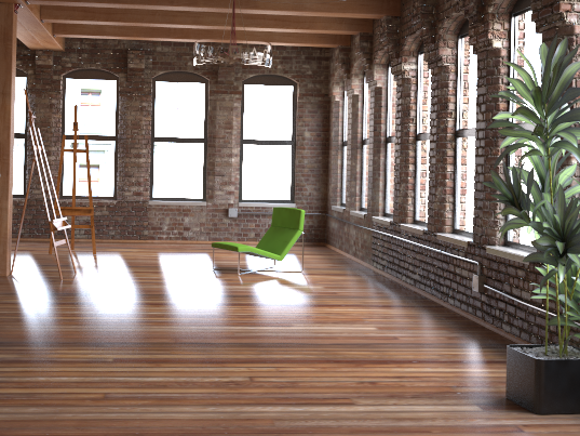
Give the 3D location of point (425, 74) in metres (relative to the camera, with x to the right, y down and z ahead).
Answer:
(1.55, -1.65, 10.97)

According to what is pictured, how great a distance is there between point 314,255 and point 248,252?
2660 mm

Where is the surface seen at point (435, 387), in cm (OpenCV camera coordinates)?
(89, 104, 598)

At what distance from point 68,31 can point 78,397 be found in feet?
29.8

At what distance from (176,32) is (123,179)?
9.84 ft

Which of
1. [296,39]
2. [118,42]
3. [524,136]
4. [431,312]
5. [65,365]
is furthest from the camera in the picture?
[118,42]

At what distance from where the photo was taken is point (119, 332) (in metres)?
7.52

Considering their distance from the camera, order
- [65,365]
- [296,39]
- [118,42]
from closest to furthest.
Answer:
[65,365]
[296,39]
[118,42]

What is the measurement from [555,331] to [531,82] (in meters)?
2.32

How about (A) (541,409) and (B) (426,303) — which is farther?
(B) (426,303)

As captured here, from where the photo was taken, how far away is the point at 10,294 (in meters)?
9.38

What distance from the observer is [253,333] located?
7.65 meters

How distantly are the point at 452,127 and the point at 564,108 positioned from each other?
4444mm

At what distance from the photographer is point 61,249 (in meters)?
14.2

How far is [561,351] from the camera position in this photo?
556cm

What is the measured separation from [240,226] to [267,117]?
1.89m

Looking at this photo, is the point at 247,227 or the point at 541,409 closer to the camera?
the point at 541,409

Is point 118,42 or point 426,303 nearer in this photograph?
point 426,303

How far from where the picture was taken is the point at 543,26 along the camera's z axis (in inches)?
281

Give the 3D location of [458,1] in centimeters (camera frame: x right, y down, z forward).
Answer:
(160, -205, 902)

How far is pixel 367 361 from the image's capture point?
670 centimetres

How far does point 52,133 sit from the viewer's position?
15.4m

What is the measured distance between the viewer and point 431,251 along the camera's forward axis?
9.98m
